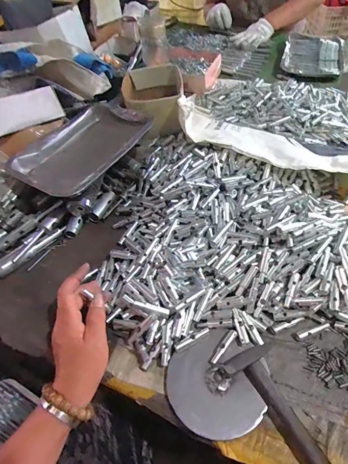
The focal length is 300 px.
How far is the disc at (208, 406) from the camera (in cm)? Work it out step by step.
Endpoints: (185, 347), (235, 439)
Physical size ≈ 13.0 cm
Apparent size = √((235 - 185)² + (439 - 347)²) = 105 px
Distance = focal length × physical size / apparent size = 300 × 13.0 / 105 = 37.1 cm
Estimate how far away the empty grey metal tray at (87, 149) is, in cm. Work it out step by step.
Endpoints: (31, 186), (135, 112)
Physical size ≈ 24.8 cm
Apparent size = √((135 - 31)² + (186 - 112)²) = 128 px
Distance = focal length × physical size / apparent size = 300 × 24.8 / 128 = 58.1 cm
